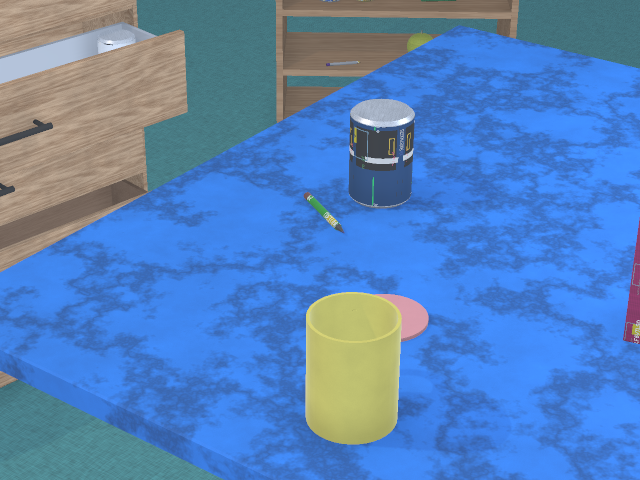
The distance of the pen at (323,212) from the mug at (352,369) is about 43 centimeters.
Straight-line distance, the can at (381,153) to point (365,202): 7 centimeters.
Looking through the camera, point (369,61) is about 351 centimeters away.
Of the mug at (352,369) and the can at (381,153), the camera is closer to the mug.
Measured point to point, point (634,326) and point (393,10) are 215 centimeters apart.
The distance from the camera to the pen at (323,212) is 156 centimeters.
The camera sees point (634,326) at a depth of 133 centimeters.
